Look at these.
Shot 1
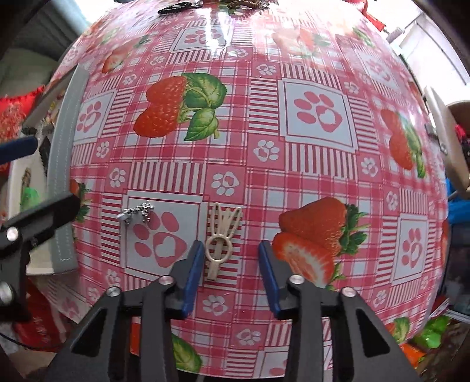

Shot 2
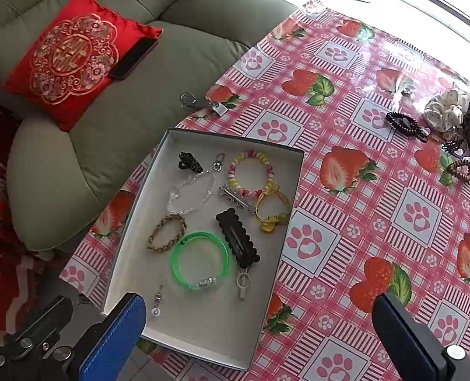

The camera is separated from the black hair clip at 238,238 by 34.5 centimeters.
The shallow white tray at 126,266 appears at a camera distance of 35.5 centimeters.
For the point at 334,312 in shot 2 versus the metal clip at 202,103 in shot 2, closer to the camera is the point at 334,312 in shot 2.
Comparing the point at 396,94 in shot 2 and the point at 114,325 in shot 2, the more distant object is the point at 396,94 in shot 2.
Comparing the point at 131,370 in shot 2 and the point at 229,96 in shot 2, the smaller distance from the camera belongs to the point at 229,96 in shot 2.
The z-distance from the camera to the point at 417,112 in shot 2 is 39.9 centimeters.
